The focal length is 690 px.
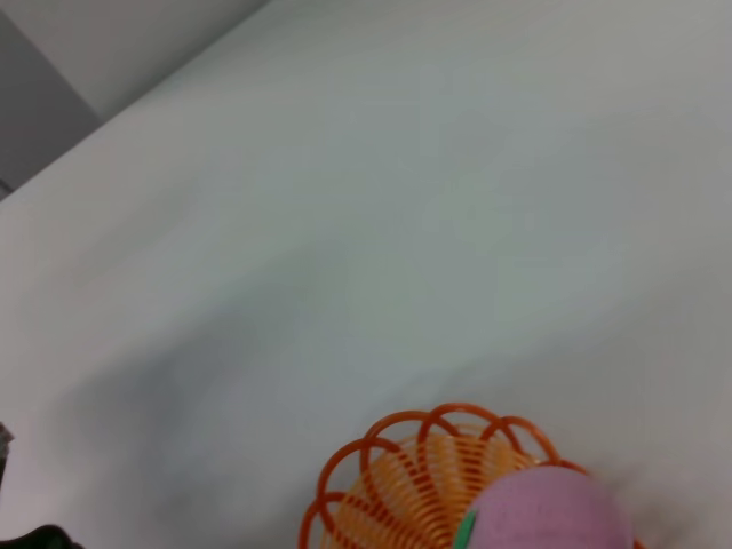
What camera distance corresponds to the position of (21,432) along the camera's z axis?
16.94 inches

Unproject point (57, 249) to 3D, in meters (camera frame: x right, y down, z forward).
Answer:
(-0.242, -0.020, 0.535)

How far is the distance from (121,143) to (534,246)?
0.391 metres

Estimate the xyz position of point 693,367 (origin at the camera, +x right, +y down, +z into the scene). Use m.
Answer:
(0.133, 0.038, 0.291)

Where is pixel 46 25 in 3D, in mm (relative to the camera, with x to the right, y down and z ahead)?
(-267, -205, 571)

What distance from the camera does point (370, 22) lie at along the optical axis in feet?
1.809

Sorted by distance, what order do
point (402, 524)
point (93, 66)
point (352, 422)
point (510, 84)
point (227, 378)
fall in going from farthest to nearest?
point (93, 66) → point (510, 84) → point (227, 378) → point (352, 422) → point (402, 524)

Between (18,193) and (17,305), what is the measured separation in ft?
0.477

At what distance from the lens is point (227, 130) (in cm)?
54.1

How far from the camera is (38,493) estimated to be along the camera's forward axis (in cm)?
39.5

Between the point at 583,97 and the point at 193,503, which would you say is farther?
the point at 583,97

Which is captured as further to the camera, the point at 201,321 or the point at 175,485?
the point at 201,321

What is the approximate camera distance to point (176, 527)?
0.345 meters

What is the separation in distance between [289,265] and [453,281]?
11.0cm

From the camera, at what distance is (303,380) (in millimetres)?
368

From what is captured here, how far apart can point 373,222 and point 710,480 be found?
22.8cm

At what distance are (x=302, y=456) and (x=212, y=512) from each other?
5.2 centimetres

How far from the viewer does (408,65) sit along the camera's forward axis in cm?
49.7

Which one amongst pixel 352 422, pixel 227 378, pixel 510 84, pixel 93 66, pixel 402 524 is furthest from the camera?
pixel 93 66

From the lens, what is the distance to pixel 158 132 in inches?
22.89

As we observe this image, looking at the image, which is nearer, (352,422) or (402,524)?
(402,524)

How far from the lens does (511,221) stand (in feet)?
1.231

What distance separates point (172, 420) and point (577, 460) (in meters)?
0.220
